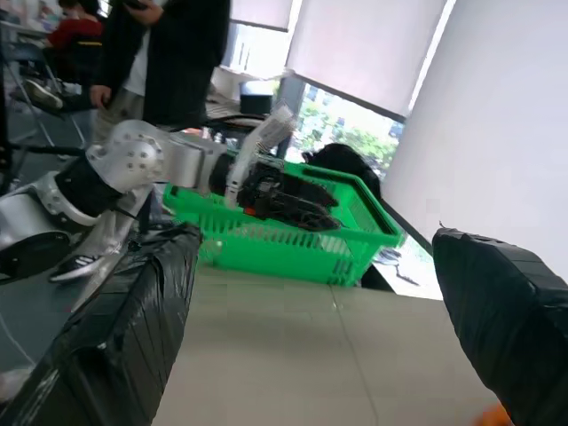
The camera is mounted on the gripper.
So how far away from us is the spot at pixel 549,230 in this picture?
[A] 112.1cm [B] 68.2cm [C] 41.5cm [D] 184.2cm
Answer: [B]
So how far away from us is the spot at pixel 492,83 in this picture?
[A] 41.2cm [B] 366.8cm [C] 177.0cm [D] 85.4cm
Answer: [D]
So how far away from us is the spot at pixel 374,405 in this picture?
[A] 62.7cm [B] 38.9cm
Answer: [B]
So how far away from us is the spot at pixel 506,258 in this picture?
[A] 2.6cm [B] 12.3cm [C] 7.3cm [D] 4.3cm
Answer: [C]
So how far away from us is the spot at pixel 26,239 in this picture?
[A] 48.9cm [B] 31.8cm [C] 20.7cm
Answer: [B]
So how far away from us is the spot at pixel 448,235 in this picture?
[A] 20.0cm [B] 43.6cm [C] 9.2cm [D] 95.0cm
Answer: [C]
